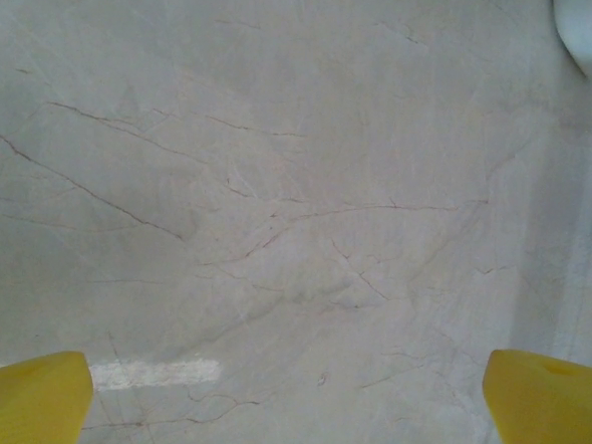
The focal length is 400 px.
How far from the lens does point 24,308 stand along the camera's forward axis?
0.353 ft

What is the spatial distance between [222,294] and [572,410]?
11.0 cm

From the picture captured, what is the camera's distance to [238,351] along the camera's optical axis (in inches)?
6.19

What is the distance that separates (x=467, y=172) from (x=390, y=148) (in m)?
0.07

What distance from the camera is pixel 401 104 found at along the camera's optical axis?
193 millimetres

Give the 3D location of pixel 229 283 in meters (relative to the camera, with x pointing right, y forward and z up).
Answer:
(-0.025, 0.149, -0.023)

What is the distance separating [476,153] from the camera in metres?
0.24

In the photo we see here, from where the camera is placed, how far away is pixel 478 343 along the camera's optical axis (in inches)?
11.64

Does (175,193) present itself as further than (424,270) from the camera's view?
No

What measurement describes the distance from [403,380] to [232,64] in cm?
20.3

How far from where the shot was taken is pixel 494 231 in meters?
0.28

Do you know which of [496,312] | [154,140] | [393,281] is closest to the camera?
[154,140]

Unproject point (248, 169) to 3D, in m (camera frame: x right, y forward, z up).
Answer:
(-0.018, 0.145, 0.019)

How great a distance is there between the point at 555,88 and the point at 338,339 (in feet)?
0.84

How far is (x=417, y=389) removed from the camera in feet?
0.83

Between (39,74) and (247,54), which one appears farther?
(247,54)

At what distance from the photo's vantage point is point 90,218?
0.375ft

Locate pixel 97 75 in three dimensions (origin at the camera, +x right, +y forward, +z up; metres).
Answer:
(-0.056, 0.109, 0.041)

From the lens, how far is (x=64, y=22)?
0.10 m

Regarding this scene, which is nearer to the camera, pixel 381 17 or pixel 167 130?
pixel 167 130

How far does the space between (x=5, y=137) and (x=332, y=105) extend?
0.378ft

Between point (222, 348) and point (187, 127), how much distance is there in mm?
84

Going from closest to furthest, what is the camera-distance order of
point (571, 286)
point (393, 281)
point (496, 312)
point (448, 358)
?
point (393, 281)
point (448, 358)
point (496, 312)
point (571, 286)
